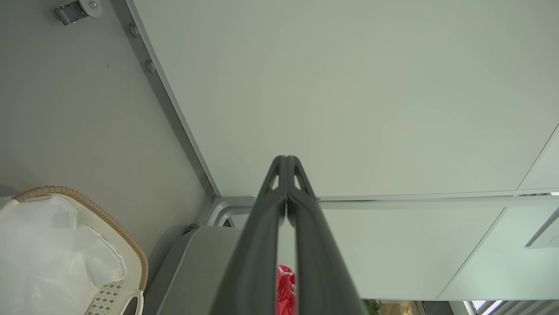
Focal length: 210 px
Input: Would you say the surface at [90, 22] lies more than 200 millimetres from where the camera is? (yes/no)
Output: Yes.
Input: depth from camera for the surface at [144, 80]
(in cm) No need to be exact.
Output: 62 centimetres.
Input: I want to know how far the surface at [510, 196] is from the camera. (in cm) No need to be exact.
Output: 63 centimetres.
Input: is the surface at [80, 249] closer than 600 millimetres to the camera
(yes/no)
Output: Yes.
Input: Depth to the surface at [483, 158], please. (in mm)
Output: 586 millimetres.
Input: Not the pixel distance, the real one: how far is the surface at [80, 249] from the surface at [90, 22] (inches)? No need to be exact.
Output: 21 inches.
